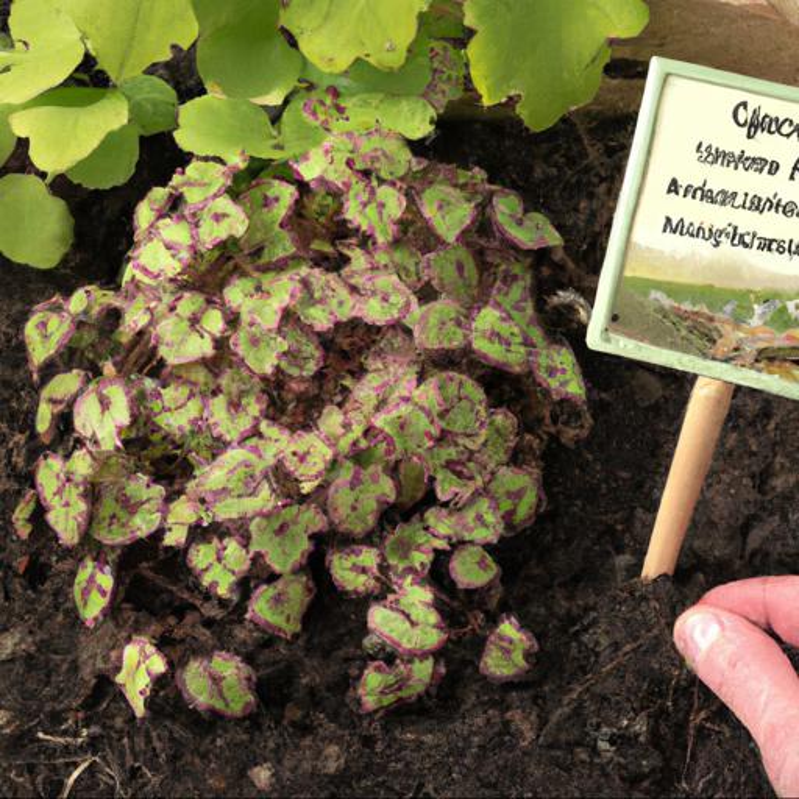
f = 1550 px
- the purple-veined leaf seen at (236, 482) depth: 54.2 centimeters
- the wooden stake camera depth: 53.0 centimeters
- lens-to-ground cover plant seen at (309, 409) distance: 58.5 centimeters
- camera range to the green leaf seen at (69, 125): 55.8 centimeters
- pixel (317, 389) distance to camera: 58.3 centimeters
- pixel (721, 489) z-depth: 60.2 centimeters
